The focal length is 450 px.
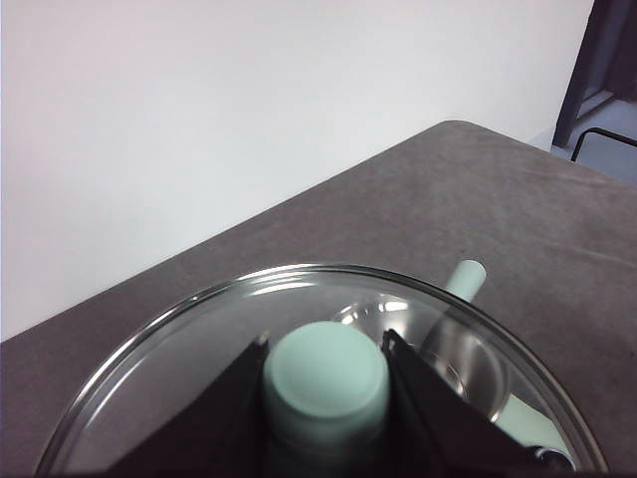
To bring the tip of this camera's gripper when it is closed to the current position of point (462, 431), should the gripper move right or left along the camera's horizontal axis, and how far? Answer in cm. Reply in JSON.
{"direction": "right", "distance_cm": 2.2}

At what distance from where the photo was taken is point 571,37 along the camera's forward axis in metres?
1.23

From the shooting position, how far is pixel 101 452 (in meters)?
0.14

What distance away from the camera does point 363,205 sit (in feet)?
2.55

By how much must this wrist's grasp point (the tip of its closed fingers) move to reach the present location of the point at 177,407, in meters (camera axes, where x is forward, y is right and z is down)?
(0.024, -0.049, 0.025)

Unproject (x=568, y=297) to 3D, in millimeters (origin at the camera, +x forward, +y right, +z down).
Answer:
(611, 326, 78)

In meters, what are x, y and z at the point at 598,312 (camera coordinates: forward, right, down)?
(0.590, 0.354, 0.095)

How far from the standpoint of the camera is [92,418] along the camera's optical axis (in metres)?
0.14

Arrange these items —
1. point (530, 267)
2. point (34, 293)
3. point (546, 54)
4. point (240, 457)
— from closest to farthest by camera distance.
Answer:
1. point (240, 457)
2. point (34, 293)
3. point (530, 267)
4. point (546, 54)

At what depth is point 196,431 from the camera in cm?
7.7

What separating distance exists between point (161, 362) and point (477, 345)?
110 millimetres

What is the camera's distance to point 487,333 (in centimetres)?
16.3

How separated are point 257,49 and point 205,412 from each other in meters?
0.60

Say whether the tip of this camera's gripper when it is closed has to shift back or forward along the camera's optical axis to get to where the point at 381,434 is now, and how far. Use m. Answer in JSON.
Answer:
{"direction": "back", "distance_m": 0.025}

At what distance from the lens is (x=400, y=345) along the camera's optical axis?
0.11 metres

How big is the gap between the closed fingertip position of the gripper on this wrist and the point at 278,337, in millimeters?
36

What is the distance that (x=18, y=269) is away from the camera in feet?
1.78

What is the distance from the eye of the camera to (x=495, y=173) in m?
0.84

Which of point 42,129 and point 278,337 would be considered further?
point 42,129

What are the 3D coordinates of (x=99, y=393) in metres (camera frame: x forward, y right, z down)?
(0.145, -0.072, 0.049)

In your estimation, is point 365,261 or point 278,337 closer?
point 278,337

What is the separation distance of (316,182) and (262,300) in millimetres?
669

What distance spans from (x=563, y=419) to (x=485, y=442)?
0.274 feet

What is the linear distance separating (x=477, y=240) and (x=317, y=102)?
1.104 ft

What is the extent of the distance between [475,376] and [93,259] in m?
0.57

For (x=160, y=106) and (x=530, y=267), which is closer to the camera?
(x=160, y=106)

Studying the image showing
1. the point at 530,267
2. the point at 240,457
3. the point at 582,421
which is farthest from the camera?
the point at 530,267
